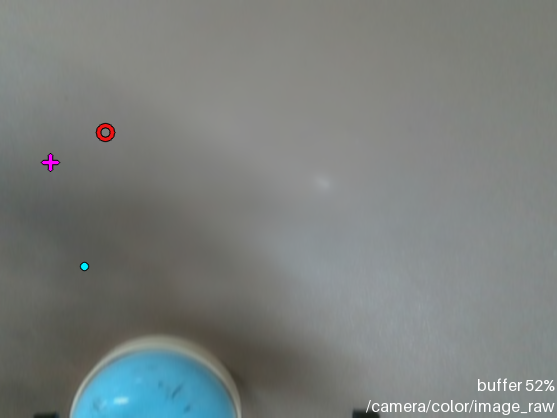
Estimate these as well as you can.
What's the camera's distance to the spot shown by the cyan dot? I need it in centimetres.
About 18.3 centimetres.

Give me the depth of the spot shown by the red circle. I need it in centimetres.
18.6 centimetres from the camera.

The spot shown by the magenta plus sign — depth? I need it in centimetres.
That's 18.3 centimetres.

